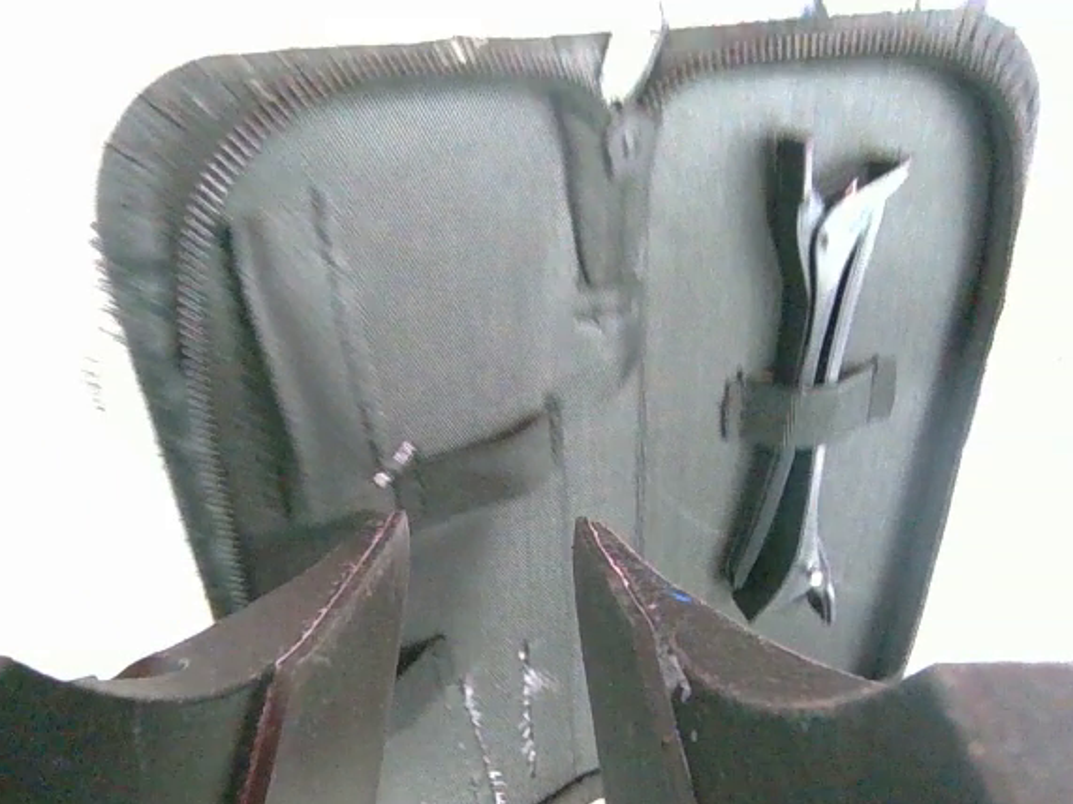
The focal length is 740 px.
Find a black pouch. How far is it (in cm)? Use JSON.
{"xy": [459, 290], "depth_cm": 15.9}
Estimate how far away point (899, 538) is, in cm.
22.5
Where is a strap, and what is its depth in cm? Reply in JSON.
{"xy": [767, 412], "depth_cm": 18.9}
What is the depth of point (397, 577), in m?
0.138
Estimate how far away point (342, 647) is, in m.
0.090
